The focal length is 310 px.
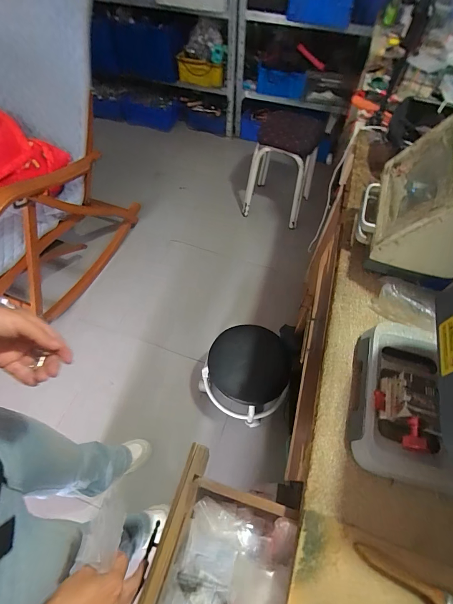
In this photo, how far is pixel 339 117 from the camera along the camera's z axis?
187.7 centimetres

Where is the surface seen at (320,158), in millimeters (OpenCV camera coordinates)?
(662, -1015, 2170)

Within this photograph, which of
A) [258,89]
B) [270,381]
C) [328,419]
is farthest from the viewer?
[258,89]

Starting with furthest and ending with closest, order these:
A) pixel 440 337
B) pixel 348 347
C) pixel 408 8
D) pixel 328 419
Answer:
1. pixel 408 8
2. pixel 348 347
3. pixel 328 419
4. pixel 440 337

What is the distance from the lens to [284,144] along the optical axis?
140.4 centimetres

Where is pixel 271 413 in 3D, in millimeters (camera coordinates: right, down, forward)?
(168, 414, 1140)

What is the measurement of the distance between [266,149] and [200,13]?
0.941 metres

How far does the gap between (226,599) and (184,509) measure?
0.400ft

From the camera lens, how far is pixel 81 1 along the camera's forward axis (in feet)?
3.321

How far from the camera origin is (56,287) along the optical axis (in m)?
1.519

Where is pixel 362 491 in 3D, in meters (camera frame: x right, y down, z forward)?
(0.188, 0.262, 0.425)

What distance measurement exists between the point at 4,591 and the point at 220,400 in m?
0.840

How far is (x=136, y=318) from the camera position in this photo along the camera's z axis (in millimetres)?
1458

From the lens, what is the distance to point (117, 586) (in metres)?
0.366

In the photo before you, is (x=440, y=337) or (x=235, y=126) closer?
(x=440, y=337)

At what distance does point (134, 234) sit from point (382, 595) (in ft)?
5.736

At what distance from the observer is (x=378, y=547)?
38.7 centimetres

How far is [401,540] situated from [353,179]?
72.2 cm

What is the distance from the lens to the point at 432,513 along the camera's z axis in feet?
1.347

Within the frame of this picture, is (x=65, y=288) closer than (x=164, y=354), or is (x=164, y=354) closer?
(x=164, y=354)

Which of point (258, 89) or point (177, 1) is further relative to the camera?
point (258, 89)

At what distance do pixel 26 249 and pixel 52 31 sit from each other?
782mm

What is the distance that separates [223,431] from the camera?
1.200 m
